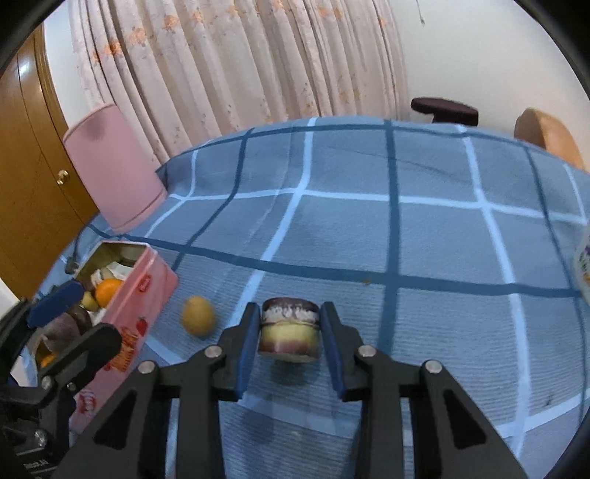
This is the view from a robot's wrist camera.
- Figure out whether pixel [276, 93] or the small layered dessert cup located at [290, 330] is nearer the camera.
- the small layered dessert cup located at [290, 330]
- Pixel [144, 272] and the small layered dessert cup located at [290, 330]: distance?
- 0.139 m
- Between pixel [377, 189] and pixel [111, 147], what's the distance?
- 0.400 m
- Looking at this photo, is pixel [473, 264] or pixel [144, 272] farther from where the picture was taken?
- pixel [144, 272]
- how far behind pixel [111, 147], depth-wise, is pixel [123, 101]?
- 0.321 m
